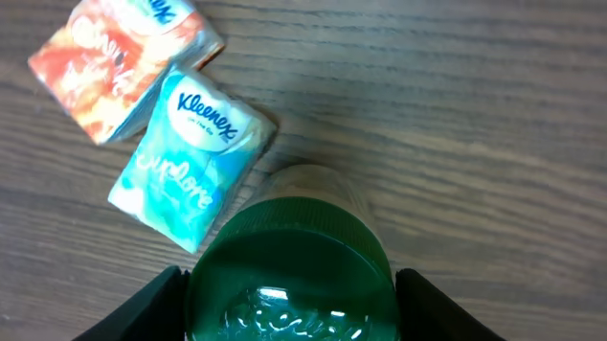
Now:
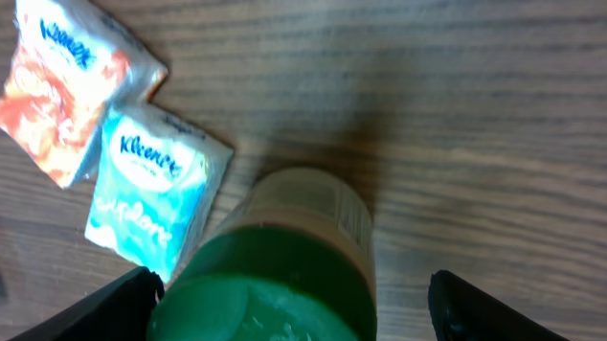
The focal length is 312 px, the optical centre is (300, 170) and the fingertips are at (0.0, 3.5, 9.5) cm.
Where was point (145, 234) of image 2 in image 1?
[184, 196]
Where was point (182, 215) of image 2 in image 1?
[227, 179]
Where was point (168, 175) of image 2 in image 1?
[224, 136]
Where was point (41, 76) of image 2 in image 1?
[102, 28]
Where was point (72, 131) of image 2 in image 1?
[130, 83]
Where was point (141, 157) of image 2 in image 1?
[199, 115]
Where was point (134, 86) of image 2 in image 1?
[196, 51]
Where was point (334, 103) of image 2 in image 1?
[376, 93]
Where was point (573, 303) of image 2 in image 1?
[560, 289]
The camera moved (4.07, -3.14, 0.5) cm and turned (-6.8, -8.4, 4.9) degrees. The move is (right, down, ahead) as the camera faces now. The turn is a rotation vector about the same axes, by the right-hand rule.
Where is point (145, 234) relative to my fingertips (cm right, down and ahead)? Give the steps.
In image 1: (184, 196)
Lens distortion: small
Without the rotation = (184, 196) rotated by (6.8, 8.4, -4.9) degrees = (235, 166)
Disparity in x = 235 − 145 = 90 px
Pixels from centre = 235 − 300 = -65 px
Depth = (focal length × move right − pixels from centre × move ahead) / disparity = (312 × 4.07 − (-65) × 0.5) / 90 = (1269.84 − (-32.5)) / 90 = 1302.34 / 90 = 14.5 cm
Right of the camera ≈ -7.4 cm
Down from the camera ≈ 2.9 cm
From the fingertips = (right, down, depth) − fingertips = (-7.4, 2.9, 14.5) − (0.0, 3.5, 9.5) = (-7.4, -0.6, 5.0) cm
Between the fingers? no
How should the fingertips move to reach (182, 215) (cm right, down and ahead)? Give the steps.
In image 1: (227, 179)
Lens distortion: small
Without the rotation = (227, 179) rotated by (6.8, 8.4, -4.9) degrees = (273, 146)
Disparity in x = 273 − 182 = 91 px
Pixels from centre = 273 − 300 = -27 px
Depth = (focal length × move right − pixels from centre × move ahead) / disparity = (312 × 4.07 − (-27) × 0.5) / 91 = (1269.84 − (-13.5)) / 91 = 1283.34 / 91 = 14.1 cm
Right of the camera = (x − centre x) × depth / focal length = (182 − 300) × 14.1 / 312 = -5.3 cm
Down from the camera = (y − centre y) × depth / focal length = (215 − 170) × 14.1 / 312 = 2.0 cm
From the fingertips = (right, down, depth) − fingertips = (-5.3, 2.0, 14.1) − (0.0, 3.5, 9.5) = (-5.3, -1.5, 4.6) cm
Between the fingers? no
